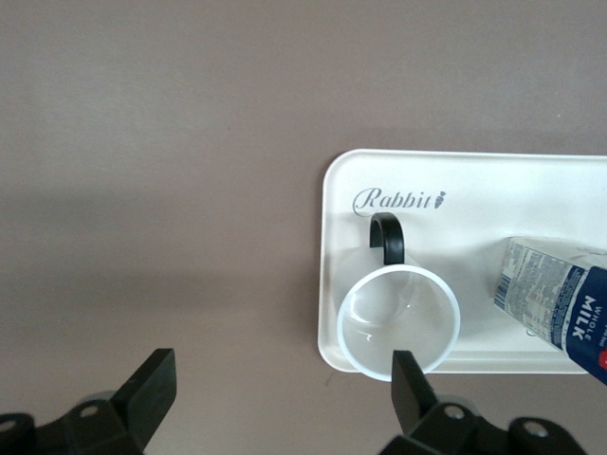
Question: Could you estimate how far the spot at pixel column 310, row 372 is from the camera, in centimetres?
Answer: about 38.6 cm

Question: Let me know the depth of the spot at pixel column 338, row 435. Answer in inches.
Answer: about 15.8 in

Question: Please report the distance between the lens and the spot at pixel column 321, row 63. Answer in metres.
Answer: about 0.324 m

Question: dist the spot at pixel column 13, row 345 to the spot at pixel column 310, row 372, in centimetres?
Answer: about 30.5 cm

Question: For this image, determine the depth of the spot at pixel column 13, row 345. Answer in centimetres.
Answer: about 37.3 cm

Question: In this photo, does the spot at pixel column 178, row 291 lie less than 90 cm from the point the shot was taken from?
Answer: yes

